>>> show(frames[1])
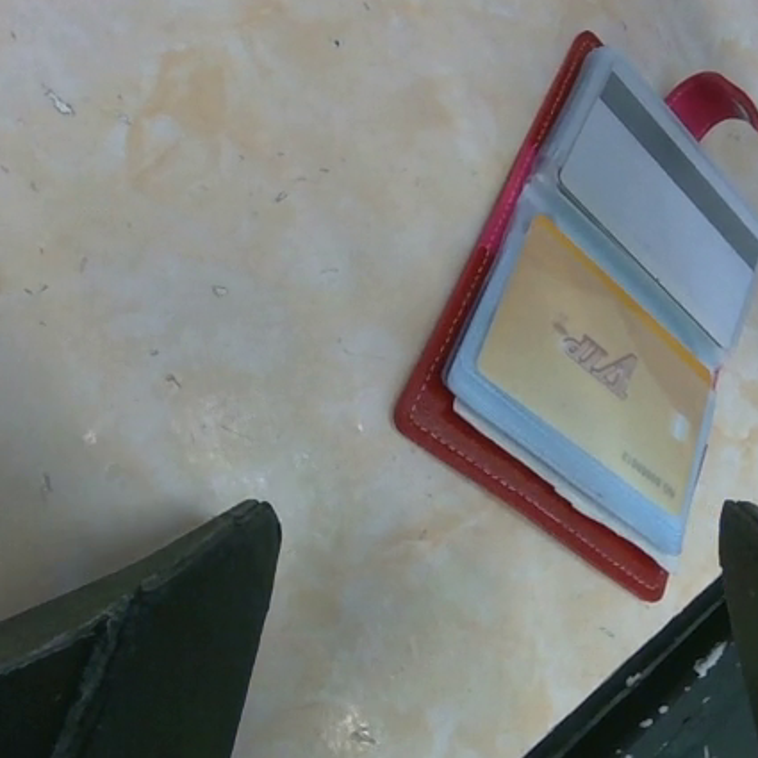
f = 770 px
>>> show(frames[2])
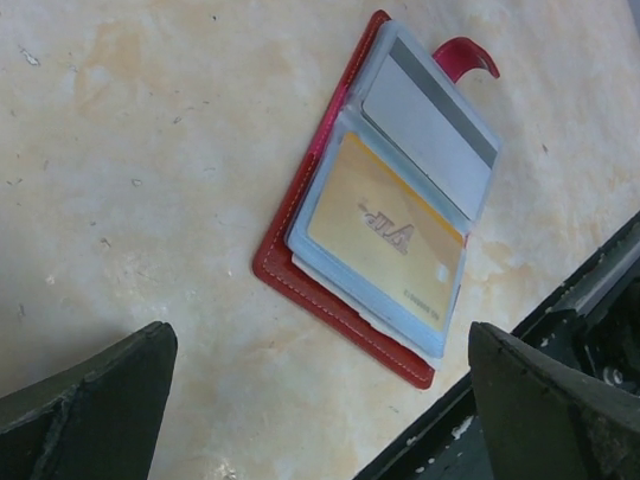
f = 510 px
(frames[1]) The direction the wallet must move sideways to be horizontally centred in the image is left.
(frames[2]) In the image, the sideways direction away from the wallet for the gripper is left.
